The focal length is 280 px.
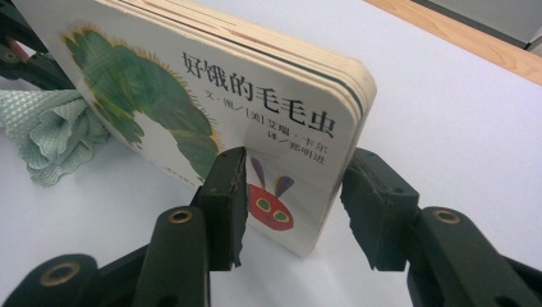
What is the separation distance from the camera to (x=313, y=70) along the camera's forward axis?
6.5 cm

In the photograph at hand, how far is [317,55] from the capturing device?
2.68 inches

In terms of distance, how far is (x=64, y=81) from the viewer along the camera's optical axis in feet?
0.625

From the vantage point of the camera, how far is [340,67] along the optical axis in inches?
2.58

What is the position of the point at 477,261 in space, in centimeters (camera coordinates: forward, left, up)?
(5.3, -4.0, -2.1)

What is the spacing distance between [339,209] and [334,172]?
0.365 feet

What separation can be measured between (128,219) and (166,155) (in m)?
0.049

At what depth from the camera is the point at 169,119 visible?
0.131m

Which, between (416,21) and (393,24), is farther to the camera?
(416,21)

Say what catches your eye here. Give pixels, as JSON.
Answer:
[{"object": "cloth", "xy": [51, 128]}]

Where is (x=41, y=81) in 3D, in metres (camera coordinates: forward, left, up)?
(0.189, 0.157, 0.049)

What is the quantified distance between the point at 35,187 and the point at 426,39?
1.289 ft

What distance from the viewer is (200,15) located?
81mm

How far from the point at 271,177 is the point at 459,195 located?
0.159 metres

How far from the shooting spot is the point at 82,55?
14.1cm

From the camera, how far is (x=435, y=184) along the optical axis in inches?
7.71

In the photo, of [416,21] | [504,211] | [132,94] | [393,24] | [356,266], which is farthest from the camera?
[416,21]

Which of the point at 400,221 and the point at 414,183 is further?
the point at 414,183
